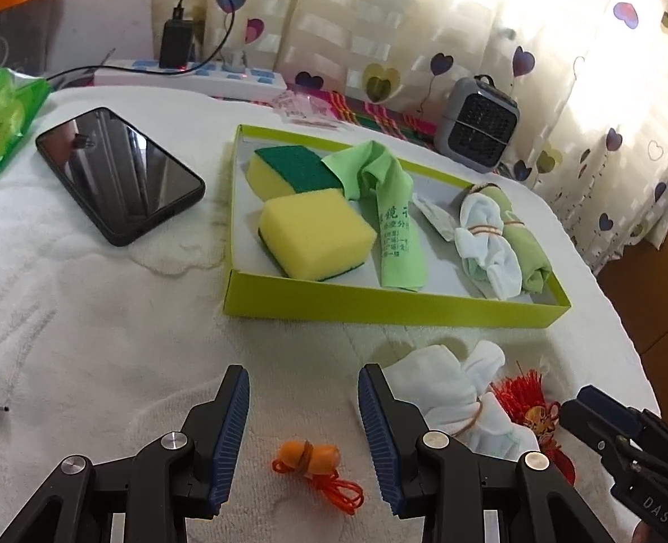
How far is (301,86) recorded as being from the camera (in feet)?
1.632

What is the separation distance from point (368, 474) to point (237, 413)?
85mm

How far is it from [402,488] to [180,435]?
0.055 metres

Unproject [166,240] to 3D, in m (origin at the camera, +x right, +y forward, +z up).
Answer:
(-0.100, 0.190, 0.019)

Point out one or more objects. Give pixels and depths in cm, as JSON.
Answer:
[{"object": "white towel", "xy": [78, 308], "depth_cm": 14.1}]

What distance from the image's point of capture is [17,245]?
0.144 m

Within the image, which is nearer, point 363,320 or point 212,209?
point 363,320

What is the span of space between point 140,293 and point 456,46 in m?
0.570

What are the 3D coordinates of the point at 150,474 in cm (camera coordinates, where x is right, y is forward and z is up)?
(-3.9, 5.9, -4.5)

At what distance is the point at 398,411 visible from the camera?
0.091 metres

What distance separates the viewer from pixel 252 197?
234 mm

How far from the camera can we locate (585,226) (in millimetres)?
808

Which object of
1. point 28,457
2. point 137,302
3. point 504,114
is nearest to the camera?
point 28,457

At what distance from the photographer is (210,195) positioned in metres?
0.229

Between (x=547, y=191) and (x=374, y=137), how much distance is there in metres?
0.557

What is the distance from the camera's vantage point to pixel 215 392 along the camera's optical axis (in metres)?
0.144

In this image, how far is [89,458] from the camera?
3.94 inches

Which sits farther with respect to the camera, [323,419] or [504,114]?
[504,114]
